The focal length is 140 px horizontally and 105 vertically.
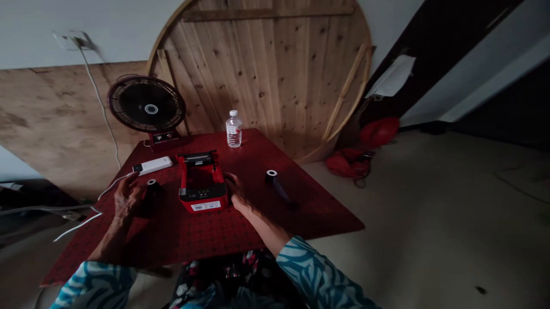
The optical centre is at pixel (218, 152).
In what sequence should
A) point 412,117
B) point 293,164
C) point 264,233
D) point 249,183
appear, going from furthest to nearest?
point 412,117 → point 293,164 → point 249,183 → point 264,233

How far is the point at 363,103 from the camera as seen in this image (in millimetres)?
1365

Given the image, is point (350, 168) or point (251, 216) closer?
point (251, 216)

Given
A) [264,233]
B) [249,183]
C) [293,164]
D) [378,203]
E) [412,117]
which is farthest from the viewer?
[412,117]

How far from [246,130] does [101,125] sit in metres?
0.862

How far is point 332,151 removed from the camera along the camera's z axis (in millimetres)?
1505

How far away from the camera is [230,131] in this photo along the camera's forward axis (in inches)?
23.79

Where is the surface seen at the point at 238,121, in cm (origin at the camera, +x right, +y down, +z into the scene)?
(8.3, -17.5, 58.5)

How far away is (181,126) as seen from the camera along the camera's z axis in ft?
3.039

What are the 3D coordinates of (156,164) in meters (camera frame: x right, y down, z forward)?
(-0.256, 0.064, 0.568)

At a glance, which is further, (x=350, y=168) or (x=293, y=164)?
(x=350, y=168)

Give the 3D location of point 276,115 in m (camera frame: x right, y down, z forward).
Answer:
(0.425, -0.367, 1.018)

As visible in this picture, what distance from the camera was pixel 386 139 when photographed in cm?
184.1

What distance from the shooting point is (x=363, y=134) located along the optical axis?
5.454 feet

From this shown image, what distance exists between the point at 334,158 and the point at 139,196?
1713 mm

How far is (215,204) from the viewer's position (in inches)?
13.91

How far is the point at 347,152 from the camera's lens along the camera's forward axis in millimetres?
1319

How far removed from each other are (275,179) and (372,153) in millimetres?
1563

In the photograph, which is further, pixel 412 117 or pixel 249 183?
pixel 412 117

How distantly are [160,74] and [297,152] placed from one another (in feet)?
4.396

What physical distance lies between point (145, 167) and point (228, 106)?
2.279 ft

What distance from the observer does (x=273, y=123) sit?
1053 millimetres

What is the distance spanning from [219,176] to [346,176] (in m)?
1.543
